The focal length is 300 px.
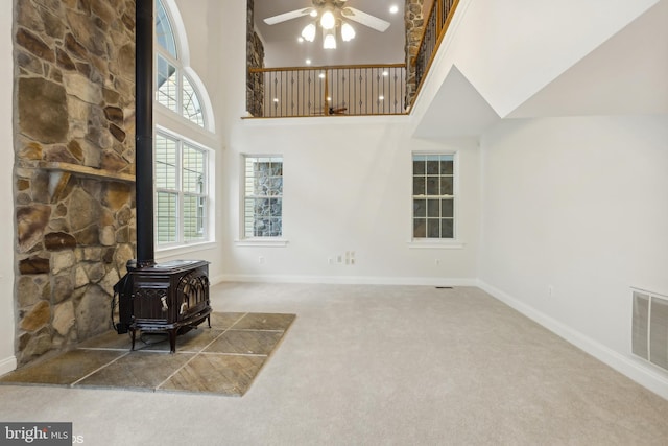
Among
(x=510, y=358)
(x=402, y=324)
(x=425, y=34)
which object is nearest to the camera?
(x=510, y=358)

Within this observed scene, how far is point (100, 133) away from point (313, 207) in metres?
3.31

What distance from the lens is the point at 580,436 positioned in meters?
1.68

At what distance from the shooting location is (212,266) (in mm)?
5273

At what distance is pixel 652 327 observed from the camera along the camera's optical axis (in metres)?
2.17

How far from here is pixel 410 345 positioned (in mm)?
2889

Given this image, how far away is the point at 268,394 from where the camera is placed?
2055 mm

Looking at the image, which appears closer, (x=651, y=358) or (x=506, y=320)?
(x=651, y=358)

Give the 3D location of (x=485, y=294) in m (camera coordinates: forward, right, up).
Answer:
(4.85, 2.46, -1.15)

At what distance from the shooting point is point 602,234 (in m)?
2.64

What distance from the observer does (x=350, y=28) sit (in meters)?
3.81

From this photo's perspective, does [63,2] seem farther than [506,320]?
No

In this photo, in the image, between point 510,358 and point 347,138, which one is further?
point 347,138

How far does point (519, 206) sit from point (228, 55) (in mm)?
5622

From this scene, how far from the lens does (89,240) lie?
9.46ft

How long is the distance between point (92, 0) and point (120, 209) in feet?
6.65

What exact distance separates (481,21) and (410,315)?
308 centimetres

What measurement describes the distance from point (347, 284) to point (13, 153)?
446 centimetres

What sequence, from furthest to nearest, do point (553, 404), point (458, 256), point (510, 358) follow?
point (458, 256) > point (510, 358) > point (553, 404)

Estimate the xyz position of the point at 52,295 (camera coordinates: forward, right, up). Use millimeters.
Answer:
(2551, -2394, -613)

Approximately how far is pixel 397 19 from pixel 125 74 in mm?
6620

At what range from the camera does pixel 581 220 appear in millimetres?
2893

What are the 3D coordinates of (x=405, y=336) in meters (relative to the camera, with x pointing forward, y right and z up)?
(3.09, 0.74, -1.17)
